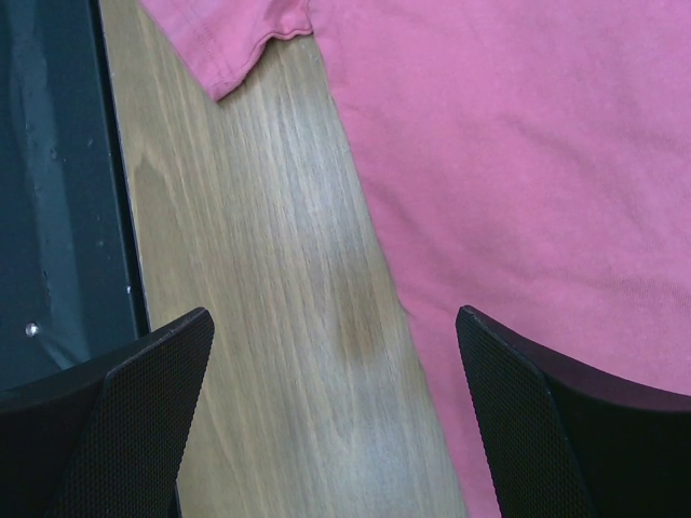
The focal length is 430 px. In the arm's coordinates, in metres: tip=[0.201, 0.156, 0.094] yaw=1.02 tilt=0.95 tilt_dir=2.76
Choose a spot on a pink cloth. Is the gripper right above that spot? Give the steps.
Pink cloth: pixel (519, 128)
Where the gripper would land: (372, 305)
Gap right in the image ≈ 0.077 m
Gap up in the image ≈ 0.088 m
Image right, in the arm's axes = (cos(yaw), sin(yaw)) = (cos(1.02), sin(1.02)) = (0.523, 0.852)
Image up, in the arm's axes = (-sin(yaw), cos(yaw)) = (-0.852, 0.523)
Move = gap right × image right + gap up × image up = 0.077 × (0.523, 0.852) + 0.088 × (-0.852, 0.523) = (-0.035, 0.112) m
Target = tip + move = (0.201, 0.156) + (-0.035, 0.112) = (0.166, 0.268) m
Distance to move = √((-0.035)² + 0.112²) = 0.117 m
Lined up (within 0.02 m)? 0.117 ≥ 0.02, so no
